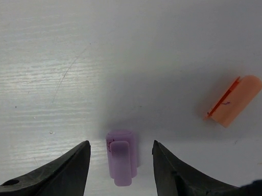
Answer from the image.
Operator: I need the length of the orange cap @ (233, 100). I need it in centimetres. Return JSON.
Robot: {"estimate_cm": 4.0}
Operator: Tell me the distance from the camera to the orange cap @ (233, 100). I need it in centimetres. Return JSON.
Robot: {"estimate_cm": 13.9}
Operator: How wide is the orange cap @ (233, 100) where the fingers would close on it (centimetres)? Return JSON.
Robot: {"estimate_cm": 1.7}
